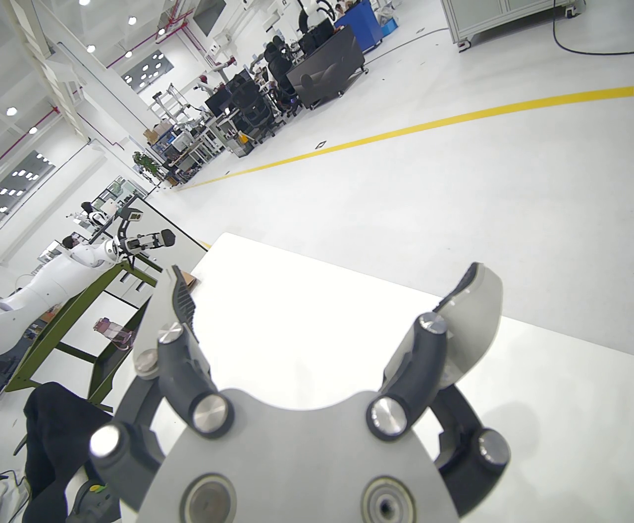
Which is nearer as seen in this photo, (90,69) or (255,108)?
(255,108)

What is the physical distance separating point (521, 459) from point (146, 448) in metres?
0.272

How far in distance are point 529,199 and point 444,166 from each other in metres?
0.520

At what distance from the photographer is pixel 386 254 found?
1185mm

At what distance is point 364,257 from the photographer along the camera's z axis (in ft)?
4.142

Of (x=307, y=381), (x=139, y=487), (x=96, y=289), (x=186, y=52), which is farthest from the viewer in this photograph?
(x=186, y=52)

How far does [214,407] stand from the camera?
0.190 ft

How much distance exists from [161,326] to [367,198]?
1602 mm

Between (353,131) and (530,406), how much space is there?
2572 millimetres

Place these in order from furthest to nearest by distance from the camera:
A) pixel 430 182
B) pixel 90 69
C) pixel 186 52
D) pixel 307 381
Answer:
1. pixel 186 52
2. pixel 90 69
3. pixel 430 182
4. pixel 307 381

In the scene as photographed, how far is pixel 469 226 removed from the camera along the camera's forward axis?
3.307 feet

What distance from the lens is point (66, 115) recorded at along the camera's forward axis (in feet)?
18.562

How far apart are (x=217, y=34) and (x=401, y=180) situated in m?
7.359

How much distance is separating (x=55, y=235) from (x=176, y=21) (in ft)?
21.159

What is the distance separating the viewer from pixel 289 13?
401.4 cm

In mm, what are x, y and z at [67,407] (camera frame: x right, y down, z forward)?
(-719, 470, 631)

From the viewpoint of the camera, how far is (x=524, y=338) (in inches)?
8.39

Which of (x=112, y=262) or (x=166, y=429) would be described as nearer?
(x=166, y=429)

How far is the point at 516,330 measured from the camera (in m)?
0.221

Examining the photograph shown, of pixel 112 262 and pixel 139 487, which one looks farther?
pixel 112 262

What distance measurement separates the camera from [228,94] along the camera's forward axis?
3519 millimetres

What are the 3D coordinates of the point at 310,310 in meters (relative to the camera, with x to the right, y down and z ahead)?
(0.003, 0.103, 0.405)

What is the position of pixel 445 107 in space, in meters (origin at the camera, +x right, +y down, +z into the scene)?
(1.047, -1.097, 1.707)
